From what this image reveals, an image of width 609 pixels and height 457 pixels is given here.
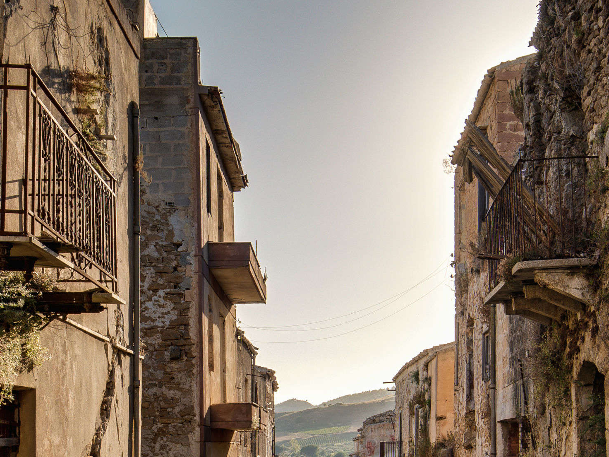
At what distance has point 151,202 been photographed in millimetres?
15339

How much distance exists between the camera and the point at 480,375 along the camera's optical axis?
57.2 feet

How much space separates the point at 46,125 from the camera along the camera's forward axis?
640cm

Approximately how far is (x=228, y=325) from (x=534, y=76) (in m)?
8.89

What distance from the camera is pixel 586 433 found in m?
10.2

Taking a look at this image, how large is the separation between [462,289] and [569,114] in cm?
924

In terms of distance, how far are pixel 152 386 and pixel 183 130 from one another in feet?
14.2

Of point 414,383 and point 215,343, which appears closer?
point 215,343

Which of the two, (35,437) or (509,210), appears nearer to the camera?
(35,437)

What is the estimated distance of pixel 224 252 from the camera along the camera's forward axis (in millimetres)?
16195

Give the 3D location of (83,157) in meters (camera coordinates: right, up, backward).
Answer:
(-1.74, 0.56, -7.19)

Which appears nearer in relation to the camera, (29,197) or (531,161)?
(29,197)

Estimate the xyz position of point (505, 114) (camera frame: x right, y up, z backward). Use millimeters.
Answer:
(4009, 2247, -17922)

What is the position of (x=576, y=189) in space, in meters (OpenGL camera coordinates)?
(3.21, 0.45, -10.56)

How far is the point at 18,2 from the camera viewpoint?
7599 millimetres

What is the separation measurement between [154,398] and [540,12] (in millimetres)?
8451

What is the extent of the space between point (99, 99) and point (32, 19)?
6.84 feet

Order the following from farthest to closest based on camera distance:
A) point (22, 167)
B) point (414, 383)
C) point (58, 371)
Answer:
point (414, 383), point (58, 371), point (22, 167)

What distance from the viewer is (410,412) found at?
29.4m

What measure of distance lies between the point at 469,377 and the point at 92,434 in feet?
35.3

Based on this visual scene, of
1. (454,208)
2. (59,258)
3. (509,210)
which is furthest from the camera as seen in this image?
(454,208)

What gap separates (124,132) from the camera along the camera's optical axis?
11.8 meters

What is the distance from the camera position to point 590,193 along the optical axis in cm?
995
